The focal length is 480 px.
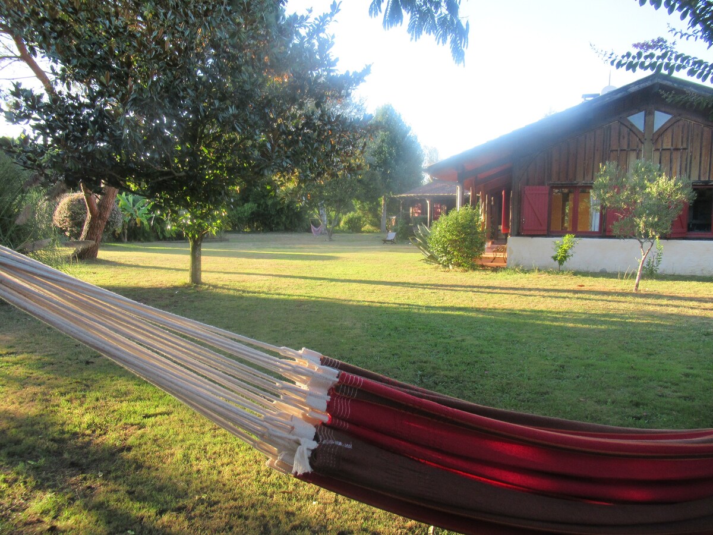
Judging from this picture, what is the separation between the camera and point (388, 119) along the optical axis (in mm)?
25844

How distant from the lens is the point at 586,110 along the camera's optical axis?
34.8 feet

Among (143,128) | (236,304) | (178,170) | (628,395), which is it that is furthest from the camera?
(236,304)

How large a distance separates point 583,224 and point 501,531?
11.2m

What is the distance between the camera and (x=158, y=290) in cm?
736

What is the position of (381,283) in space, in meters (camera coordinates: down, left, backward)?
(0.30, -0.46, -8.77)

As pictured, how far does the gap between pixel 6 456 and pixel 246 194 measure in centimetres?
637

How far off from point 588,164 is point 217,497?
11160 millimetres

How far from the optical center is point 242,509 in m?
2.03

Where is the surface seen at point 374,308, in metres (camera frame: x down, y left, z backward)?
(0.54, -0.23, -6.40)

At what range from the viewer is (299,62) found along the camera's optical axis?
18.2ft

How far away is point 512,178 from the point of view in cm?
1130

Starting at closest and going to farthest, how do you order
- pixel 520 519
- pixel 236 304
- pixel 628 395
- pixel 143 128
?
pixel 520 519, pixel 628 395, pixel 143 128, pixel 236 304

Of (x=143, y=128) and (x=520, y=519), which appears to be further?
(x=143, y=128)

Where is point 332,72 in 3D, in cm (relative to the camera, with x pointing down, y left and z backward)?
(-238, 29, -590)

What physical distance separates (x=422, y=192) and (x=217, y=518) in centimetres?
2232

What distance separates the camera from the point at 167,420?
2836 mm

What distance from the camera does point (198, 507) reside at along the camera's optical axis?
2.02m

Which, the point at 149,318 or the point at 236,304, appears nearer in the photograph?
the point at 149,318

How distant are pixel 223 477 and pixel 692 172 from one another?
468 inches

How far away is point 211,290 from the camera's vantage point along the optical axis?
7594mm

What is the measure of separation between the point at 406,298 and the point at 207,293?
118 inches

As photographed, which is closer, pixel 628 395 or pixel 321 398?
pixel 321 398
